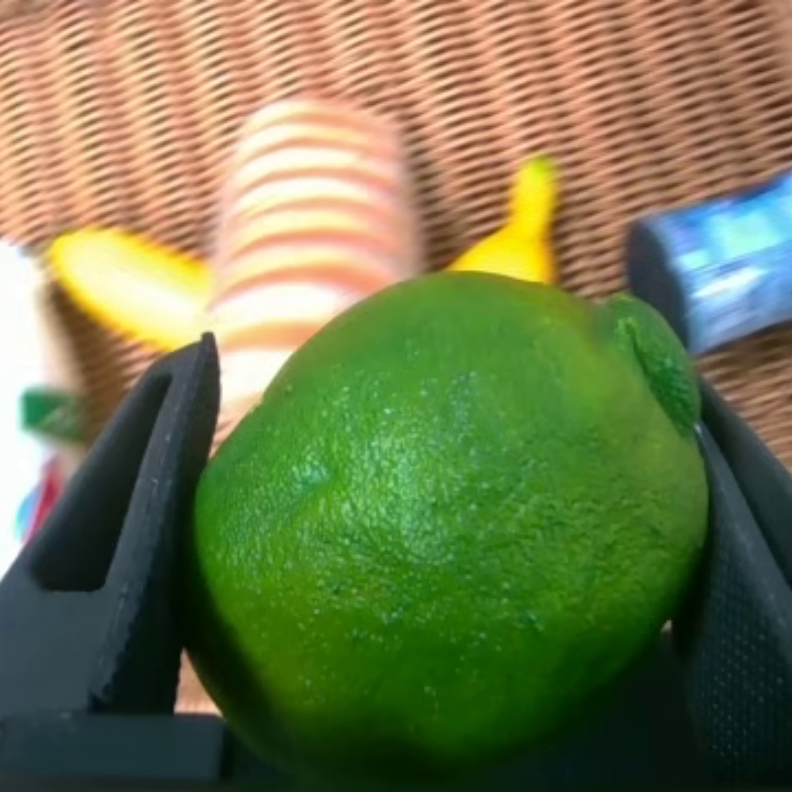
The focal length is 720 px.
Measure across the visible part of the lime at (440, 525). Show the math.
Real span ≈ 6.6 cm
Endpoints: (194, 525), (705, 525)
Apparent span = 705 - 194 = 511 px
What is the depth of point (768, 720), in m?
0.078
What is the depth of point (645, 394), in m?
0.091
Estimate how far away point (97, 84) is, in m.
0.302
